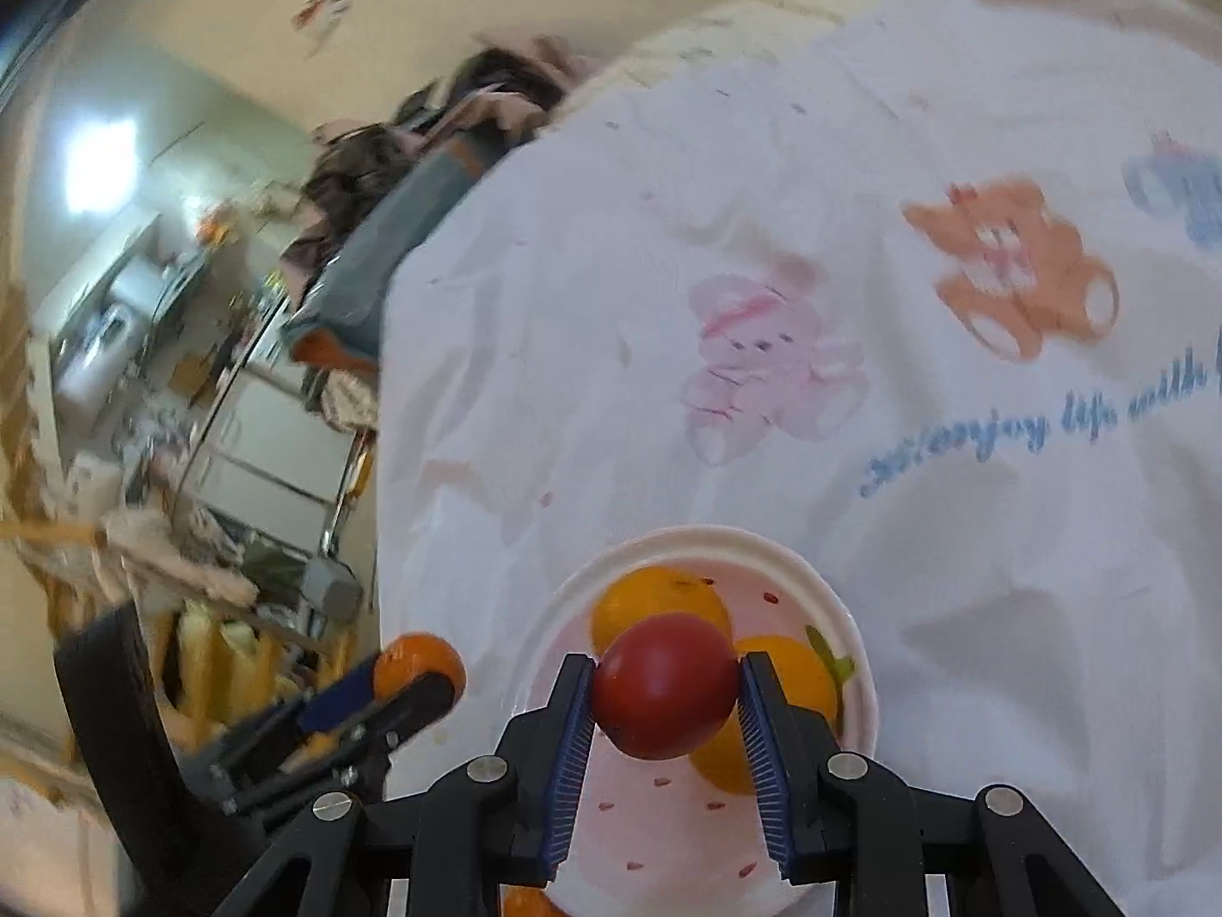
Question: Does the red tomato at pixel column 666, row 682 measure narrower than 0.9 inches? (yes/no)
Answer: No.

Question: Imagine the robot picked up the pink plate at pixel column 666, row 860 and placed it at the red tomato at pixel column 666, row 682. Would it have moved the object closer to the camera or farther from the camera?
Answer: Closer.

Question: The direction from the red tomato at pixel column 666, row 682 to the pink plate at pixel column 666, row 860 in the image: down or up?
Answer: Down.

